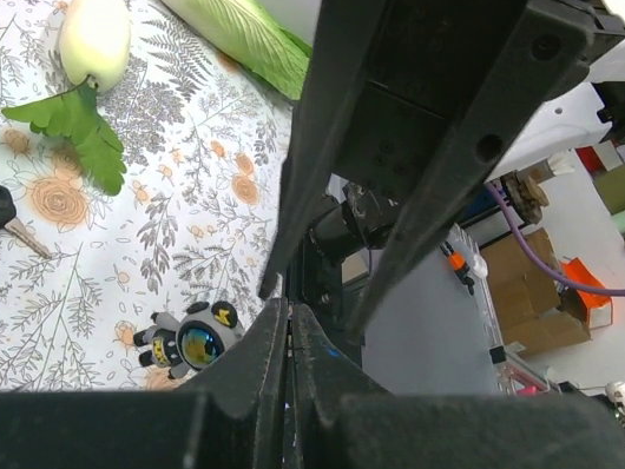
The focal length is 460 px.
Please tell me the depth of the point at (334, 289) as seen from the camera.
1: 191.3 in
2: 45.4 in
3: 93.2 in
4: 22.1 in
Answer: 4
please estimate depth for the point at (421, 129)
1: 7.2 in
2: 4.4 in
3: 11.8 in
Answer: 1
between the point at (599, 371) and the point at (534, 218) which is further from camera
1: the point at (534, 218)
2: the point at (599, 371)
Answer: 1
